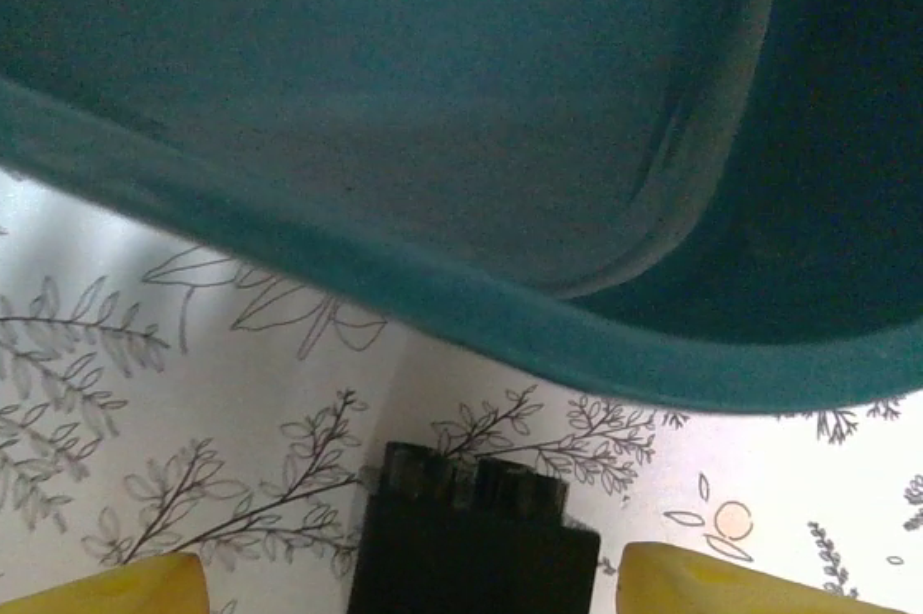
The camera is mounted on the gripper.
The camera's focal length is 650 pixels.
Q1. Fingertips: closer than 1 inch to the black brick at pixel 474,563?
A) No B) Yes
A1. B) Yes

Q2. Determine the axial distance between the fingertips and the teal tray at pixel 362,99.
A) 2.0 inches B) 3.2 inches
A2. A) 2.0 inches

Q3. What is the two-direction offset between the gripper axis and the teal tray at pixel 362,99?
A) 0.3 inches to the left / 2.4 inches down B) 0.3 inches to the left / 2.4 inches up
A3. B) 0.3 inches to the left / 2.4 inches up

